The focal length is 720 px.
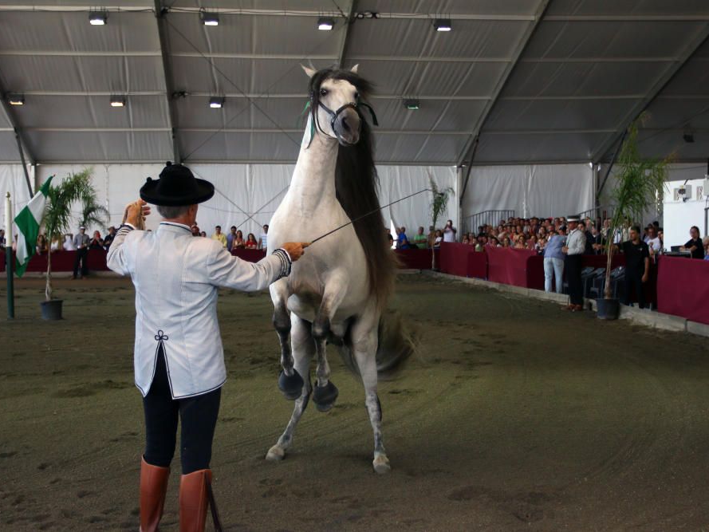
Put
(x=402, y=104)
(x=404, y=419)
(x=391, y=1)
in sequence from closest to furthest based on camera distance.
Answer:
(x=404, y=419) → (x=391, y=1) → (x=402, y=104)

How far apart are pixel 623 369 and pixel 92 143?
19.7m

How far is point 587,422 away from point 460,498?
1939 mm

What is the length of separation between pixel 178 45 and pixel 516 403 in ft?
51.2

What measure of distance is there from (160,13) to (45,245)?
8177 mm

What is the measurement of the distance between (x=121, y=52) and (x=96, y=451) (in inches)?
638

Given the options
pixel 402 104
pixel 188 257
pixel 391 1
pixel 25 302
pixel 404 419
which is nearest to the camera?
pixel 188 257

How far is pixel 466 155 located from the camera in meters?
24.4

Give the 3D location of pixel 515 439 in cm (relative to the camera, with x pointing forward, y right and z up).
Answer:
(486, 108, -116)

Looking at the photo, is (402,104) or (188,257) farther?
(402,104)

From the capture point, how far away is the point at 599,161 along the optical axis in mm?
25260

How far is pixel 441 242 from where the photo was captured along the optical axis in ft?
75.4

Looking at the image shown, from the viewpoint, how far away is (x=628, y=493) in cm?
378

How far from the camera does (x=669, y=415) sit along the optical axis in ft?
18.0

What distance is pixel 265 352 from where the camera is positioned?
851 cm

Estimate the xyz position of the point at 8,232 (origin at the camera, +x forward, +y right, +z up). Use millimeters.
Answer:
(10601, -5135, 497)

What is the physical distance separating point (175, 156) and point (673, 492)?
21.1m

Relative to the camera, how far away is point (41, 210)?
36.2ft

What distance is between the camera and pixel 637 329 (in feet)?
33.7

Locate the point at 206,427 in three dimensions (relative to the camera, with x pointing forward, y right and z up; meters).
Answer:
(3.00, -0.62, -0.67)

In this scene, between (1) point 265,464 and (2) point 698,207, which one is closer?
(1) point 265,464

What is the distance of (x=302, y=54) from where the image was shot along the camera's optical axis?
1917cm

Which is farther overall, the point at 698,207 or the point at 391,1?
the point at 391,1
